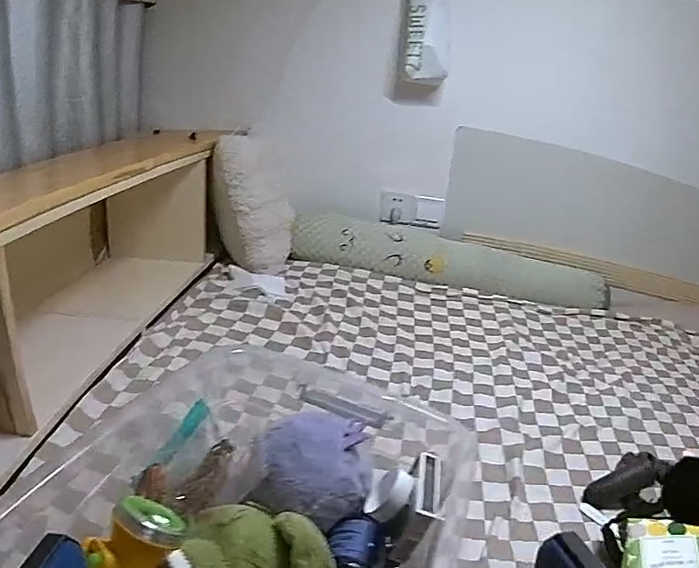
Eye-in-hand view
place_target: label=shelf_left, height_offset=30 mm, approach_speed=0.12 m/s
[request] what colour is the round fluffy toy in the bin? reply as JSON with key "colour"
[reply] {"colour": "purple"}
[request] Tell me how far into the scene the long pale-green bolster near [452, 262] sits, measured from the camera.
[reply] Around 1.41 metres.
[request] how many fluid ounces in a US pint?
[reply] 16 fluid ounces
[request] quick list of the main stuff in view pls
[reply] There's a clear plastic bin of toys and other items, a bed with a checkered cover, a long bolster, a fluffy white cushion, a wooden shelf unit and a curtain.
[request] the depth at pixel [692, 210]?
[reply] Pixel [692, 210] sits about 1.41 metres away.
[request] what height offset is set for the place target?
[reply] The height offset is 30 mm.
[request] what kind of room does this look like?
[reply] It looks like a bedroom.
